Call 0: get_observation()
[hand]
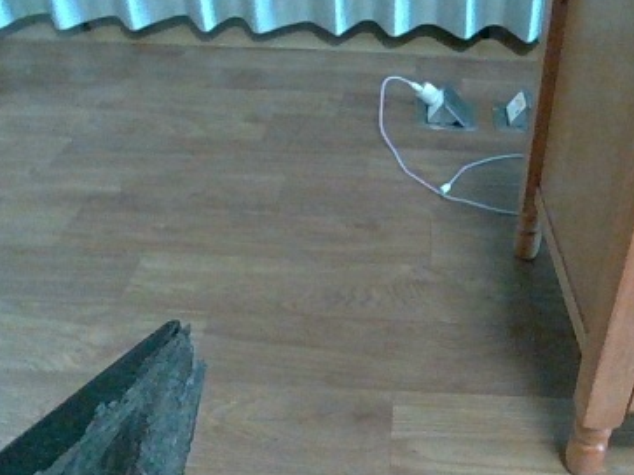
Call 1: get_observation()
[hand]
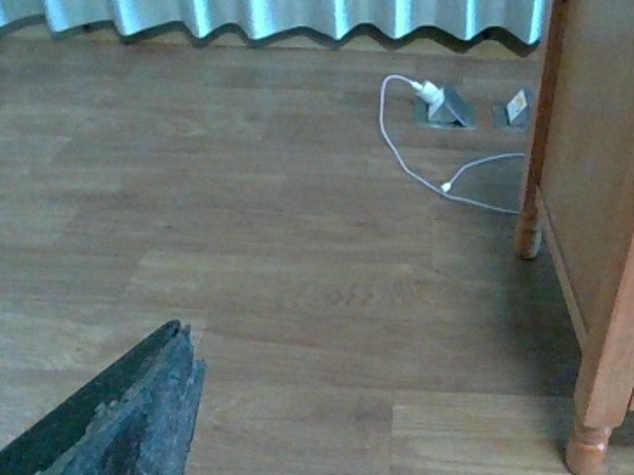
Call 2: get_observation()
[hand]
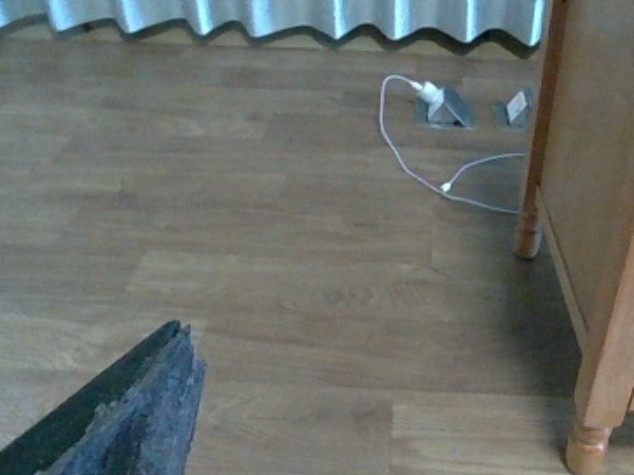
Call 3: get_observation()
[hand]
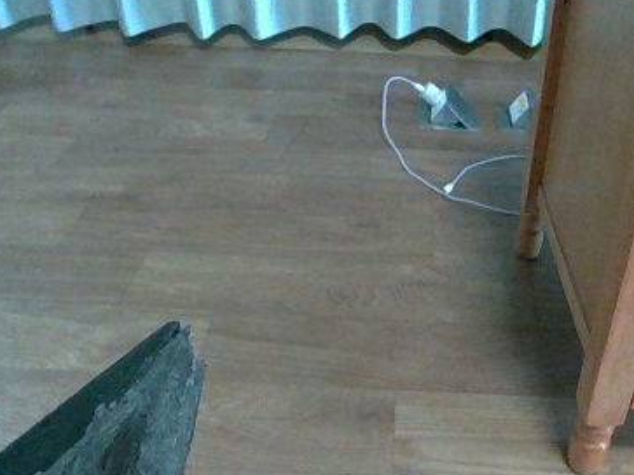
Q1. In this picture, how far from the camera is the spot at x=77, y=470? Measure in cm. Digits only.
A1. 7.7

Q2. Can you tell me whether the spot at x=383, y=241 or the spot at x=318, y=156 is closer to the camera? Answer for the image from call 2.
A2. spot at x=383, y=241

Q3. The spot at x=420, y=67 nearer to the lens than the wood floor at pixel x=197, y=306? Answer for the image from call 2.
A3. No.

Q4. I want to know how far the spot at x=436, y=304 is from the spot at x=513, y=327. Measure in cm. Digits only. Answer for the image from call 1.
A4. 10.8

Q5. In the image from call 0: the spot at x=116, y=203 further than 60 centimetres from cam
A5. Yes.

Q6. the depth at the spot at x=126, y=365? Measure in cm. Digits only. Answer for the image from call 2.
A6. 9.0

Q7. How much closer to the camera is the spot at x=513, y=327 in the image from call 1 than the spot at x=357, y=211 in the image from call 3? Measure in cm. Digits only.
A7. 23.5

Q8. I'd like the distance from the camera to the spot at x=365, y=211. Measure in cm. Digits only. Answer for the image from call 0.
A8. 111.1

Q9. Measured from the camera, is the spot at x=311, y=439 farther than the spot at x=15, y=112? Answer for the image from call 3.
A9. No.

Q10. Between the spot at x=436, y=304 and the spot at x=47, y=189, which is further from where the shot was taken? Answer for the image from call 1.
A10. spot at x=47, y=189

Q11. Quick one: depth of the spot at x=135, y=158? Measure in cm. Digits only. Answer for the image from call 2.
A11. 128.6

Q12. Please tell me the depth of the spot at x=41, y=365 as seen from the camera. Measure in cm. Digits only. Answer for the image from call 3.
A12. 88.4

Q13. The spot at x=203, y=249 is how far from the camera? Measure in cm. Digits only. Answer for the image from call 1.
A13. 105.4

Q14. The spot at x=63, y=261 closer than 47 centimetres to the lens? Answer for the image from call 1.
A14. No.

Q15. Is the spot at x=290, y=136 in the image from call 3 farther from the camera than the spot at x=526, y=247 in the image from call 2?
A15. Yes.

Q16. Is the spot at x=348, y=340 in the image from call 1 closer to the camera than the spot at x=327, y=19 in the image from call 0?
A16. Yes.

